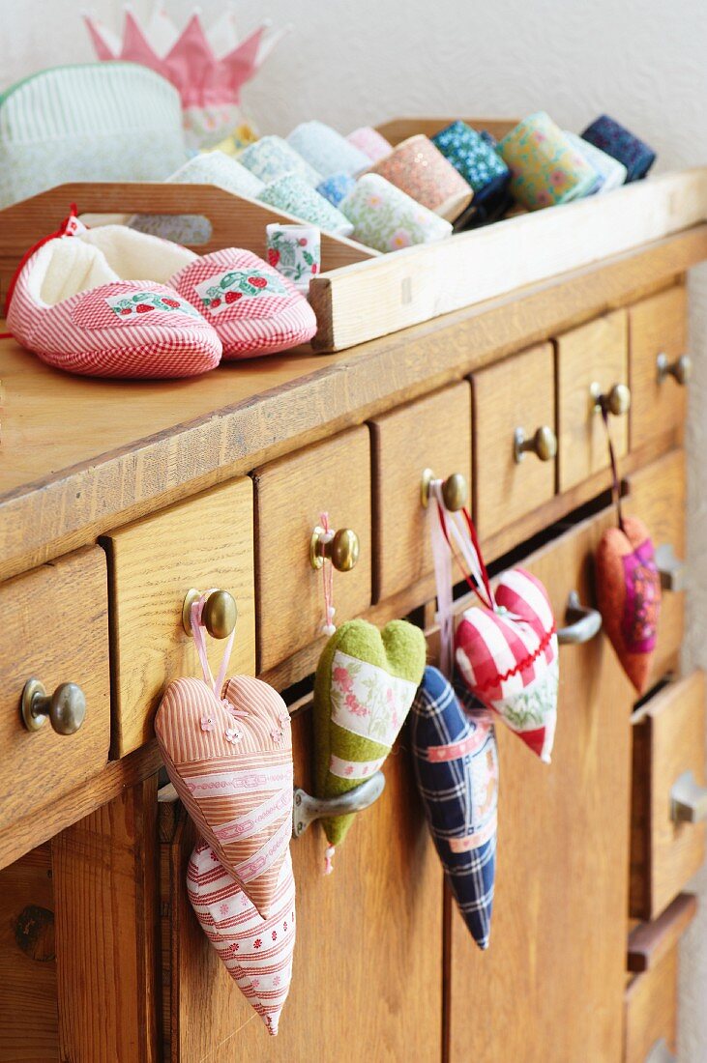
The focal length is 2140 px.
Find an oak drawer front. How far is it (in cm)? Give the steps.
Pixel: (161, 595)
Endpoints: (116, 753), (235, 480)
Size in pixels = sqrt((235 - 116)^2 + (753 - 480)^2) = 298 px
Physical size ≈ 16.3 cm
Distance from the camera = focal length * physical size / size in pixels = 2140 * 16.3 / 298 = 117.1 cm
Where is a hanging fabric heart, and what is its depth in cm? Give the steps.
Pixel: (628, 585)
Endpoints: (603, 406), (640, 693)
Size in pixels = sqrt((640 - 603)^2 + (693 - 406)^2) = 289 px
Physical size ≈ 22.5 cm
Distance from the camera = focal length * physical size / size in pixels = 2140 * 22.5 / 289 = 166.6 cm
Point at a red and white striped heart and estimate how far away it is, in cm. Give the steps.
Pixel: (234, 775)
Endpoints: (200, 679), (266, 915)
Size in pixels = sqrt((266 - 200)^2 + (915 - 679)^2) = 245 px
Physical size ≈ 13.4 cm
Distance from the camera = focal length * physical size / size in pixels = 2140 * 13.4 / 245 = 117.0 cm
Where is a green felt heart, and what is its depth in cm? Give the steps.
Pixel: (363, 704)
Endpoints: (331, 843), (390, 622)
Size in pixels = sqrt((390 - 331)^2 + (843 - 622)^2) = 229 px
Physical size ≈ 13.9 cm
Distance from the camera = focal length * physical size / size in pixels = 2140 * 13.9 / 229 = 129.9 cm
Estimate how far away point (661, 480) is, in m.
1.857
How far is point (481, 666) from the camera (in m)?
1.406
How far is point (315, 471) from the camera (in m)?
1.297
